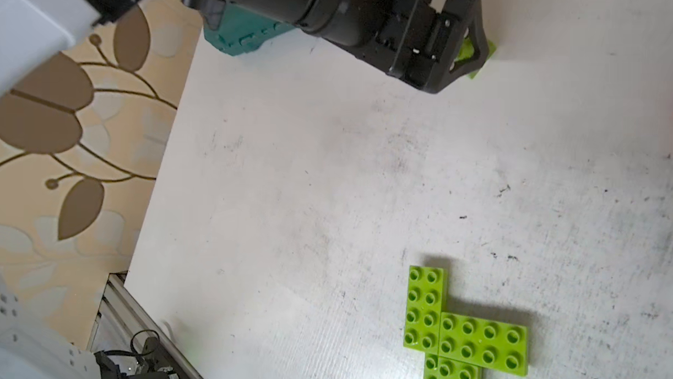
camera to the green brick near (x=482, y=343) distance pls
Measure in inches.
10.7 in

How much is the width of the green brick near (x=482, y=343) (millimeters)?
31 mm

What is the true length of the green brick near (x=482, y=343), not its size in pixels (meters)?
0.061 m

